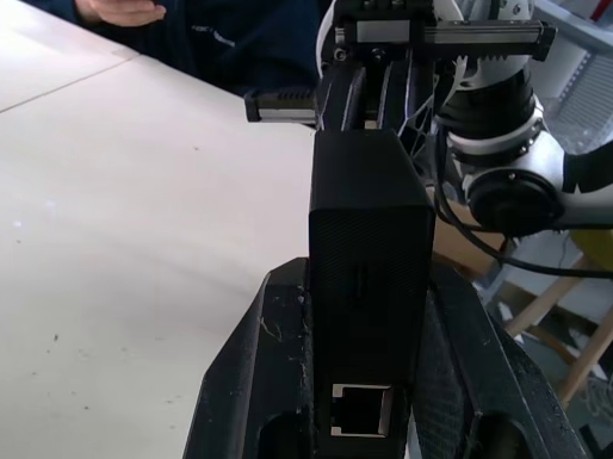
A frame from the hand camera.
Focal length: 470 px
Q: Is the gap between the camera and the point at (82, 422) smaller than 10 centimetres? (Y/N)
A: N
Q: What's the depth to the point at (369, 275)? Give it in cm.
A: 7.7
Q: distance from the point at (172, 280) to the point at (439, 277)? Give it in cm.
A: 27.1
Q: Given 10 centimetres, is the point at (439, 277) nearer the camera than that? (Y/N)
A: Y
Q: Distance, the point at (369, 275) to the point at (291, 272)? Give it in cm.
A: 1.6
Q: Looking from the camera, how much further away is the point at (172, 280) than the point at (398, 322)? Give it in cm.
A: 24.7
